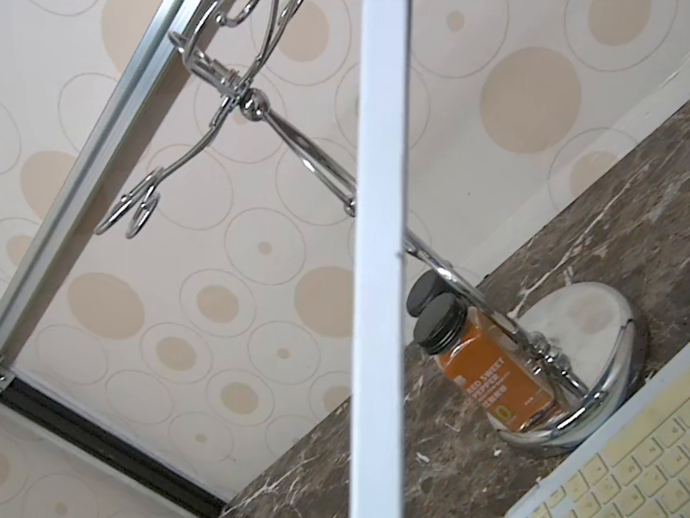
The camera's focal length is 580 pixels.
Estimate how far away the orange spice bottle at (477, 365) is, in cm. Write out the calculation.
True size: about 4.6 cm
Opposite edges: (459, 384), (506, 337)
Apparent size = sqrt((506 - 459)^2 + (384 - 337)^2) = 66 px
Distance = focal length * true size / apparent size = 580 * 4.6 / 66 = 40.4 cm
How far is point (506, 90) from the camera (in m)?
0.610
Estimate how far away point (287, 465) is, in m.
0.828
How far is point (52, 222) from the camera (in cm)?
68.9
